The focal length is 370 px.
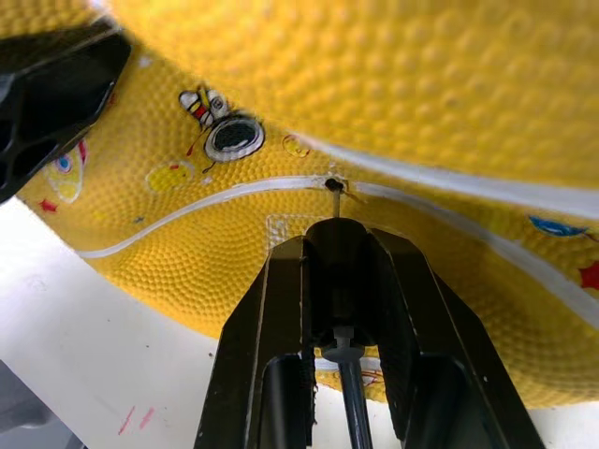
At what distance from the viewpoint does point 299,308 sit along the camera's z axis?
66mm

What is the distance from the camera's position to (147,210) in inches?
4.26

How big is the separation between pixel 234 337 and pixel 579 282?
0.230 feet

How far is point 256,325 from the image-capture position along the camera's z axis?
0.212ft

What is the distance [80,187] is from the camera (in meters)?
0.098

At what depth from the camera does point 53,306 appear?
0.803 feet

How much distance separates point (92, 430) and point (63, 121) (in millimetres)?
237

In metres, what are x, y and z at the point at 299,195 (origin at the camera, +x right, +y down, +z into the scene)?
(0.000, -0.008, 0.113)

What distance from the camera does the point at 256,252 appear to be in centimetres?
12.0

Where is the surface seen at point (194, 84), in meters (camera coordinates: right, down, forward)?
(-0.025, -0.033, 0.088)

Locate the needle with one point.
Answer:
(333, 191)

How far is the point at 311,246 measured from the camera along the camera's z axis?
9.2cm

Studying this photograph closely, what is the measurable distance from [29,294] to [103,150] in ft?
0.730

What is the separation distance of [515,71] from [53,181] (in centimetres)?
10.5

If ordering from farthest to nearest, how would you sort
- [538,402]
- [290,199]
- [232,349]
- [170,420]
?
[170,420] > [290,199] > [538,402] > [232,349]

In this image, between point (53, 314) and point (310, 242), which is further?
point (53, 314)

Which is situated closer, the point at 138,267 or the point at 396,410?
the point at 396,410

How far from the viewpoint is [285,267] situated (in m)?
0.077
